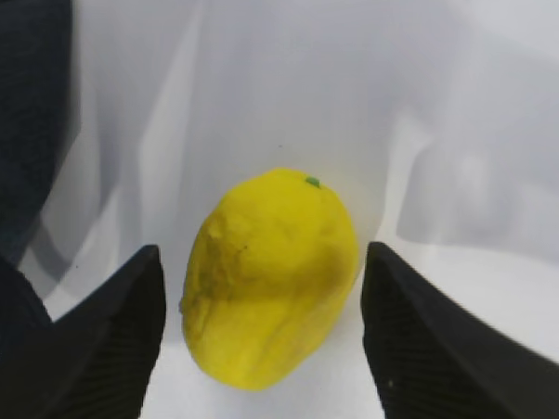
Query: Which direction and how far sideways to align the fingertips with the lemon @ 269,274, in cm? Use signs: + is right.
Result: +0.3
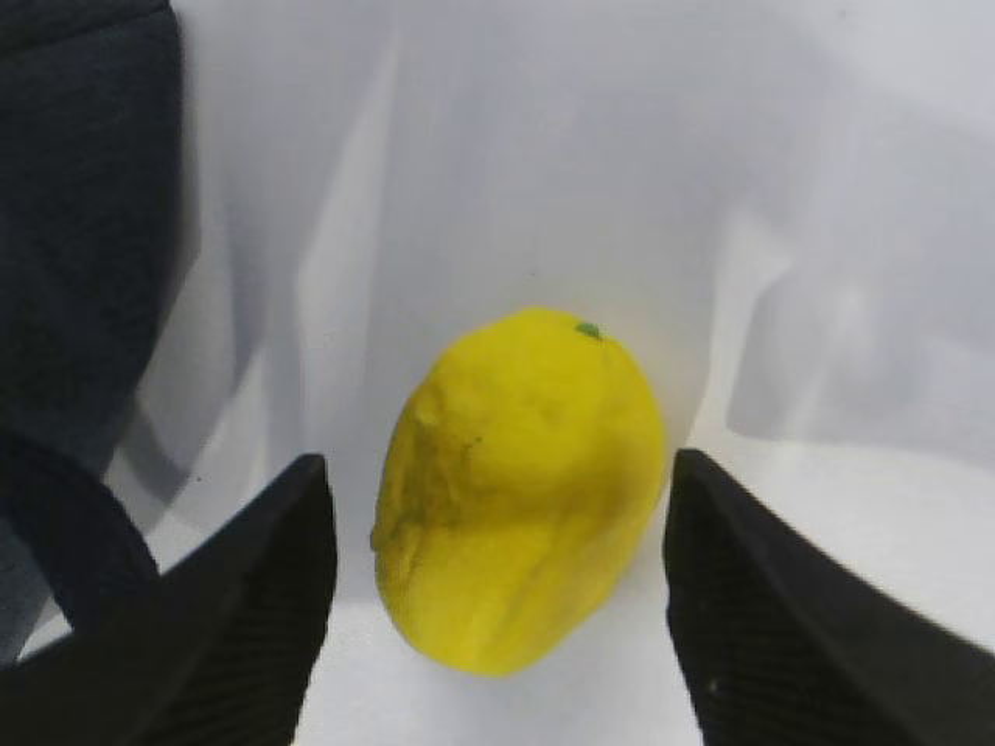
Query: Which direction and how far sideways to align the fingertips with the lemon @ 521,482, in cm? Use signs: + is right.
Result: +0.5
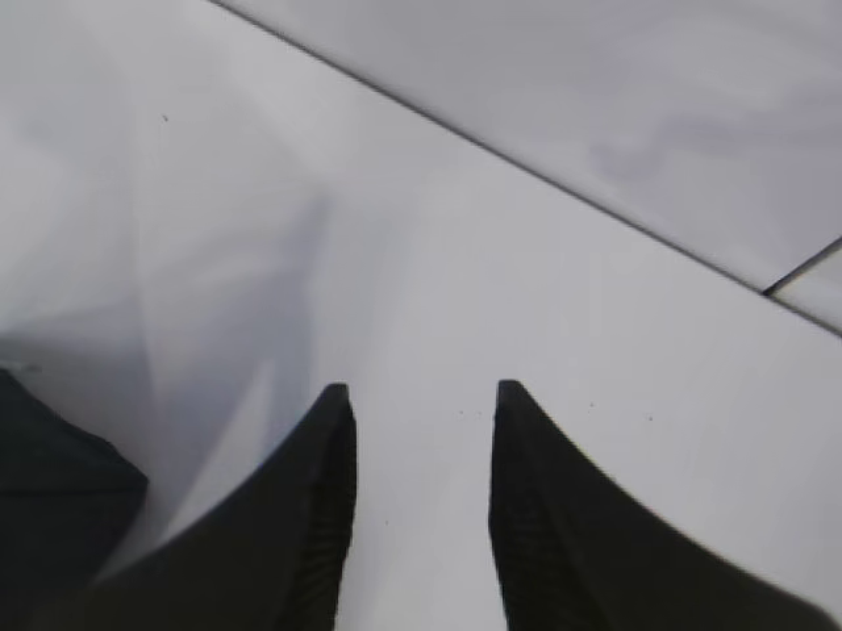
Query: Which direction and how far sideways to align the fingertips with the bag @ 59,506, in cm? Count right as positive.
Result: -12.9
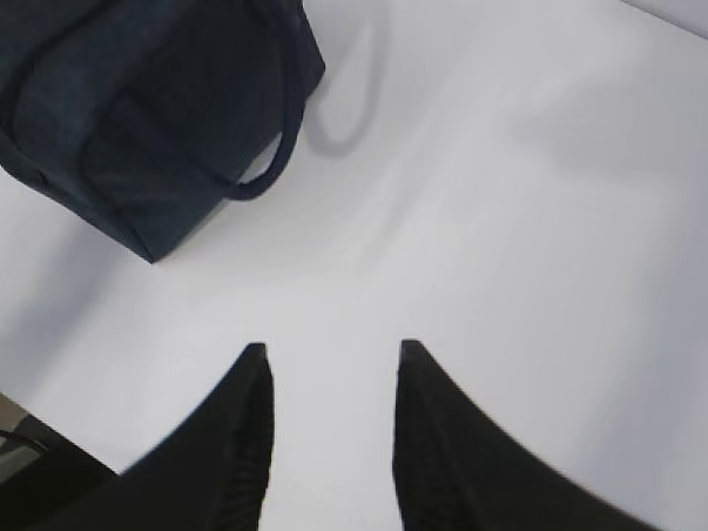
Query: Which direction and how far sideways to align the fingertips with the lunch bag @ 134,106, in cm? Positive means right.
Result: -10.7
